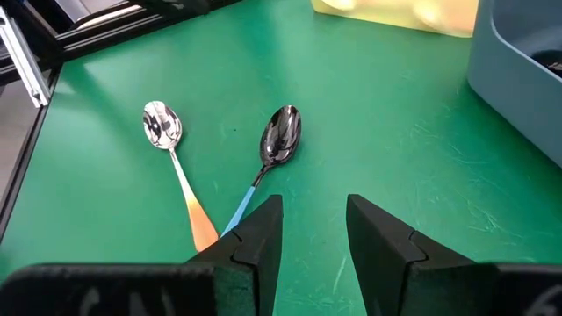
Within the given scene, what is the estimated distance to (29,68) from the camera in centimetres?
43.7

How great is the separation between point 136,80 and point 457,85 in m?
0.433

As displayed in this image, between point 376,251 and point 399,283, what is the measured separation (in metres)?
0.013

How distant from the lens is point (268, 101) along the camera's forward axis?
350 millimetres

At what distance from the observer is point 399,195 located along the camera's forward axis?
25.2 centimetres

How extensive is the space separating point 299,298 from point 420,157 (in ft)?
0.549

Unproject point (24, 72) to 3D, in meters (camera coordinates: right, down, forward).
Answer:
(-0.403, -0.137, 0.437)

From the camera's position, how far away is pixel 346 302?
212 mm

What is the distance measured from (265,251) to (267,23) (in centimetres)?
45.3

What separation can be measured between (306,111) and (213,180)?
0.131 meters

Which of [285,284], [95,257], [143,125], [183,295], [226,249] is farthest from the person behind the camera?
[143,125]

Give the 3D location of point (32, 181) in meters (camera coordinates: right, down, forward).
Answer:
(-0.313, 0.026, 0.351)

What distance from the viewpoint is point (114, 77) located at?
447 millimetres

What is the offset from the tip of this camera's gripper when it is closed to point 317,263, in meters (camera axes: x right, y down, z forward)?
(0.017, 0.066, 0.123)

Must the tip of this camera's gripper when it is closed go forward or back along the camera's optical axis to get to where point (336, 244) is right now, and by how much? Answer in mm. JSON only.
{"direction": "forward", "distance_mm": 129}

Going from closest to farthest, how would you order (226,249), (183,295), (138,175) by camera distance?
(183,295)
(226,249)
(138,175)

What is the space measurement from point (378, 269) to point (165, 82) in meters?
0.414

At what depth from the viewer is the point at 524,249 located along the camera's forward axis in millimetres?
209

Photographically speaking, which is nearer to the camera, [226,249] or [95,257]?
[226,249]

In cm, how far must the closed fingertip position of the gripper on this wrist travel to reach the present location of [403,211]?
16.4

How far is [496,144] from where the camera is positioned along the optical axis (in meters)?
0.262

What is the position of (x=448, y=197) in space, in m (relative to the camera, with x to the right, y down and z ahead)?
(0.140, 0.031, 0.242)

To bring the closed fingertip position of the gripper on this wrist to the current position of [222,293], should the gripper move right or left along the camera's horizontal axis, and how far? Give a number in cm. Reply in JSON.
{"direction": "left", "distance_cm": 1.9}

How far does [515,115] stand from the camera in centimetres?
25.5

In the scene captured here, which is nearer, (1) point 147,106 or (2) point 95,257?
(2) point 95,257

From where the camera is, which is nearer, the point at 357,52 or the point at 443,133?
the point at 443,133

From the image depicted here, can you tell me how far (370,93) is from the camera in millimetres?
328
